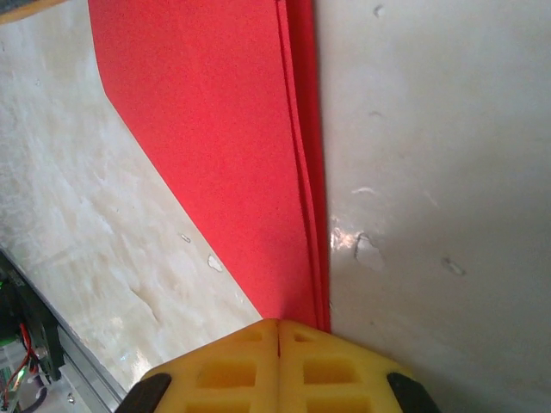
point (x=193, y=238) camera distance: 114 millimetres
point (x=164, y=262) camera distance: 131 millimetres
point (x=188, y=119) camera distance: 97 millimetres
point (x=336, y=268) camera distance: 77 millimetres
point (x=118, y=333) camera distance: 187 millimetres
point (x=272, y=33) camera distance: 70 millimetres
